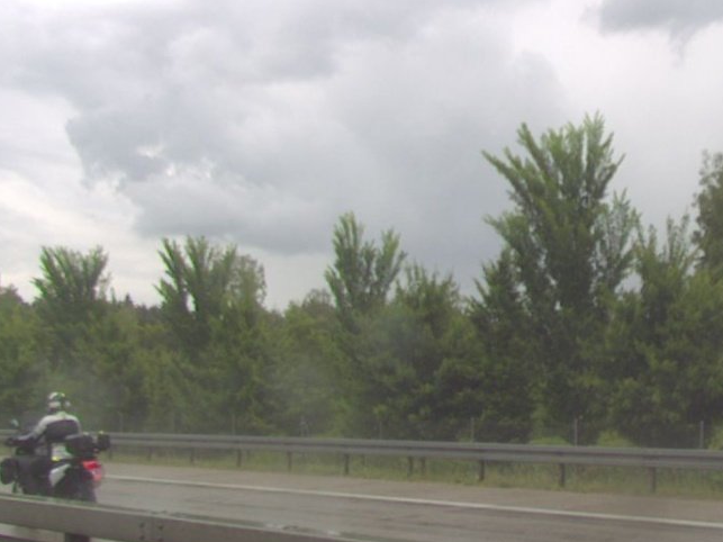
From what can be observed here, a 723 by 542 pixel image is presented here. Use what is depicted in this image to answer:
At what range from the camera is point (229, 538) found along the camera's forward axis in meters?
11.9

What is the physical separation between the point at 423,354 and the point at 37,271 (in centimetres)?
1831

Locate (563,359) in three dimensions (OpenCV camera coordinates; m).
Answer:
(4.31, 1.79, 23.49)

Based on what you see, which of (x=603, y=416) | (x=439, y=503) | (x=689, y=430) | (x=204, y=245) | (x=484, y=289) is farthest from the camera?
(x=204, y=245)

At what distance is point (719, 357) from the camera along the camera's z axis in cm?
2127

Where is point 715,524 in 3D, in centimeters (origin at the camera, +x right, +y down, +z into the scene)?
(445, 309, 1346)

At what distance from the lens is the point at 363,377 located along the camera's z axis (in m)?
27.9

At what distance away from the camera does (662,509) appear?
15.2m

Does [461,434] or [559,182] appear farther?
[461,434]

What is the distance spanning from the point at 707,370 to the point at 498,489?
184 inches

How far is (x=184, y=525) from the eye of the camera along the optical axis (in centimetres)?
1226

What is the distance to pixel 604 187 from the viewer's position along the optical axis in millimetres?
24061

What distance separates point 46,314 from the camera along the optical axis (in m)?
40.7

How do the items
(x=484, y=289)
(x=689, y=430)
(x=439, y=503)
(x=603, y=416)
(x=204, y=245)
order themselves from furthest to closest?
(x=204, y=245), (x=484, y=289), (x=603, y=416), (x=689, y=430), (x=439, y=503)

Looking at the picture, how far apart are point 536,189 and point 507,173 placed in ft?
3.25

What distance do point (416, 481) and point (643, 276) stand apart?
19.6 feet

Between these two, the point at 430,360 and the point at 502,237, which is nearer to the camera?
the point at 502,237

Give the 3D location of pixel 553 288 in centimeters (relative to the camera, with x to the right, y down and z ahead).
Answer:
(404, 33, 2327)

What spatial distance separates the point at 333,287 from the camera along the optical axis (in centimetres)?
2894

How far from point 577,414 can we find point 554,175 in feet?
16.2

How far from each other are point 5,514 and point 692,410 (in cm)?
1235

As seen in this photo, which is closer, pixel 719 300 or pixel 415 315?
pixel 719 300

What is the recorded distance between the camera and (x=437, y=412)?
26790 millimetres
